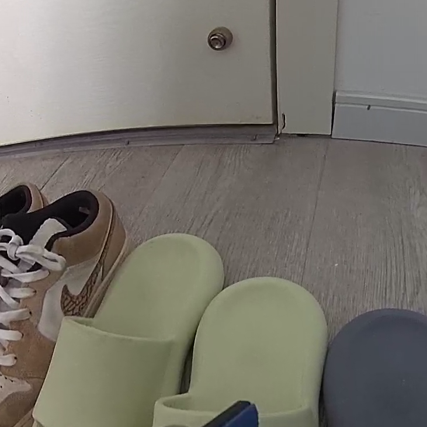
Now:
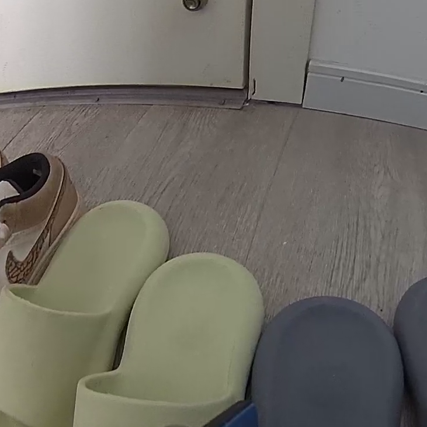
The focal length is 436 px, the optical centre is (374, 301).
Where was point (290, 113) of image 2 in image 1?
[320, 144]
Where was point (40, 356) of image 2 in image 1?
[110, 382]
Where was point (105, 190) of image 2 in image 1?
[149, 227]
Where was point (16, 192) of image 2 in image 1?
[64, 228]
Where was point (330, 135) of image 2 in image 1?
[363, 161]
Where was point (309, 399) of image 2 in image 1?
[383, 405]
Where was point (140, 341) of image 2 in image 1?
[208, 364]
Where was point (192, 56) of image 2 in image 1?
[220, 95]
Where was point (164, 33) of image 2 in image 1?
[191, 74]
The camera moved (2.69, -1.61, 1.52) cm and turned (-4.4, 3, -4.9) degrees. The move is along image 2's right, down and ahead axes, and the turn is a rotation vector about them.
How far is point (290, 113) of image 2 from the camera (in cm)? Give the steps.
Same point in image 1: (320, 144)
Lens distortion: too large to triangulate
Depth by eye: about 48.9 cm
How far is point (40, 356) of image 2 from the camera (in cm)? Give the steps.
Same point in image 1: (110, 382)
Lens distortion: too large to triangulate
Depth by eye: about 20.7 cm
